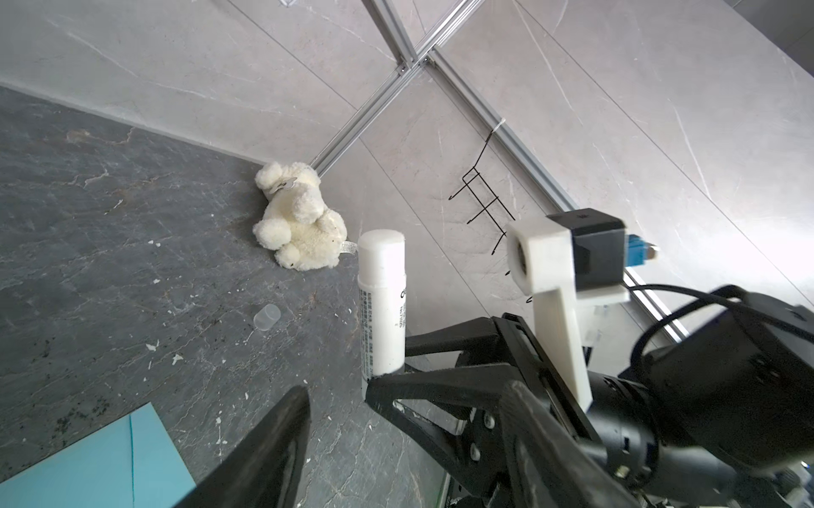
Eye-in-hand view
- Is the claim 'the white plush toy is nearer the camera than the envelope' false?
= yes
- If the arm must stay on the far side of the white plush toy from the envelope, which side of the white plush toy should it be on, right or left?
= right
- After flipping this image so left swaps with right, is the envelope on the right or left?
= right
